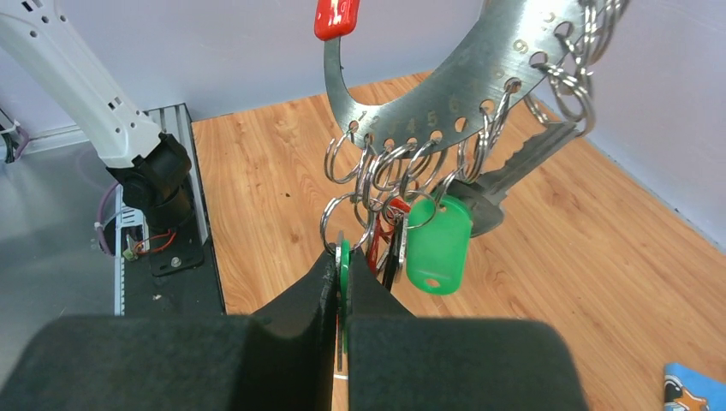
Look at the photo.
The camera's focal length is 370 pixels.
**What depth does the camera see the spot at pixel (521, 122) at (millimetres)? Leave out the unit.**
736

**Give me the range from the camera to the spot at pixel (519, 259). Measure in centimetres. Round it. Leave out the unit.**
54

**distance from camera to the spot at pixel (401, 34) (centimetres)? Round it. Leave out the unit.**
84

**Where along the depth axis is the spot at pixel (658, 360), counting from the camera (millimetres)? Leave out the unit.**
448

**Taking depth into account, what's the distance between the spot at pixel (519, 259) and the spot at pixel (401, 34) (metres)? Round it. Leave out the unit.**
0.58

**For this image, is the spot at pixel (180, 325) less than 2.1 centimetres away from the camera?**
no

